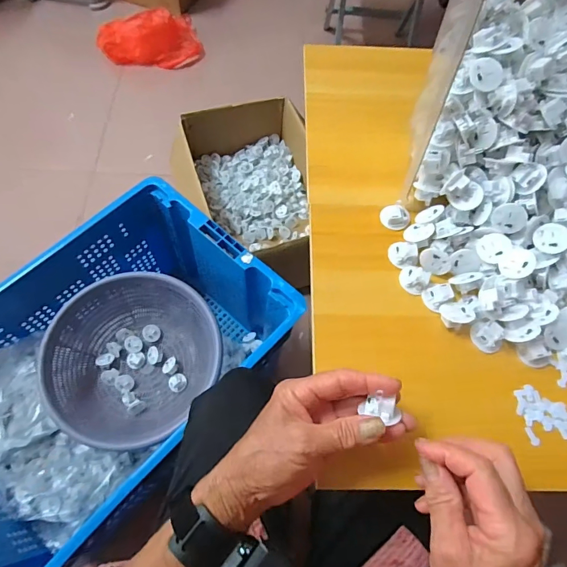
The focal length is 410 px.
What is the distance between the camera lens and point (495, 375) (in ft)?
1.322

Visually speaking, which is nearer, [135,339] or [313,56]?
[313,56]

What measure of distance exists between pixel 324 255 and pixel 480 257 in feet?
0.541

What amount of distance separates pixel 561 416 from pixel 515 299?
0.115 m

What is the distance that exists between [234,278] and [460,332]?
1.461ft

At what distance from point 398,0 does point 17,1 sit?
148.5 cm

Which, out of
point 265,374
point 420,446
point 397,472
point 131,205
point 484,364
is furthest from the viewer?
point 131,205

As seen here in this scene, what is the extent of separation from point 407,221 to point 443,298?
100 millimetres

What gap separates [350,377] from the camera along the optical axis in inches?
12.54

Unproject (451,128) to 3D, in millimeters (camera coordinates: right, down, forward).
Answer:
(173, -160, 423)

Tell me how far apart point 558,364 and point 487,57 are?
0.315 meters

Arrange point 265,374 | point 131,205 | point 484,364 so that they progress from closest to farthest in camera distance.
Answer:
point 484,364
point 265,374
point 131,205

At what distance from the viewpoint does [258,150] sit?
3.834 feet

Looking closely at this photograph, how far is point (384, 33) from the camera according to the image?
1.581 meters

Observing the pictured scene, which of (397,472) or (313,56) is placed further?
(313,56)

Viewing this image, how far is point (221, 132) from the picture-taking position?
1.132m

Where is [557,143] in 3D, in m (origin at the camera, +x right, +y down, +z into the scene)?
(0.285, -0.146, 0.426)

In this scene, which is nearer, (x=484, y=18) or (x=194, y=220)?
(x=484, y=18)

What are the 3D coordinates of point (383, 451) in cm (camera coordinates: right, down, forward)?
(8.8, 14.8, 36.0)

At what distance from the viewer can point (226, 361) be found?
0.852 m

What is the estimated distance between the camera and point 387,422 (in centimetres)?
30.9

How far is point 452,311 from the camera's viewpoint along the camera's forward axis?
41.2 cm

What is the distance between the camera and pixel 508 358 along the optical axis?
0.407 meters
